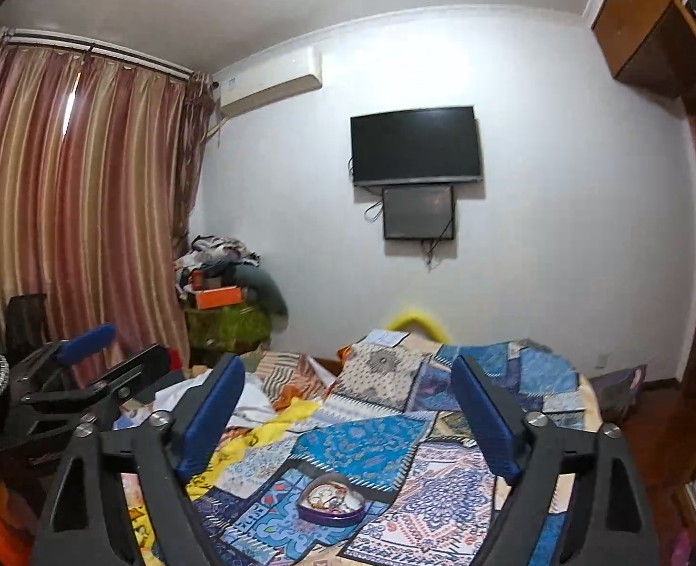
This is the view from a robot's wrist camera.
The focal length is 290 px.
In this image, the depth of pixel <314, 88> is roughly 6 ft.
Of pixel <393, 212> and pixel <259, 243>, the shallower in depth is pixel <393, 212>.
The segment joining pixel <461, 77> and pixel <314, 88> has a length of 3 ft.
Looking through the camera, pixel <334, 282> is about 6 ft away.
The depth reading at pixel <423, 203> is 5 ft.
